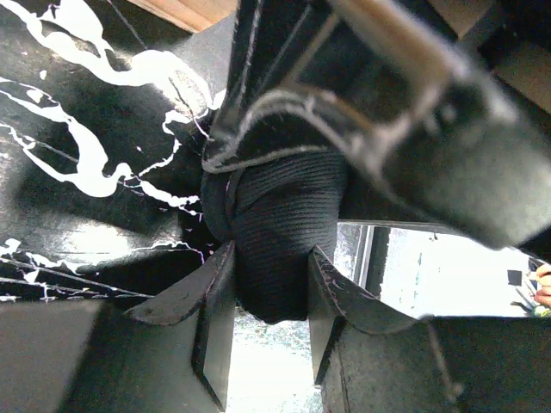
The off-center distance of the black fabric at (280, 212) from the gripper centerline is 3mm to the right.
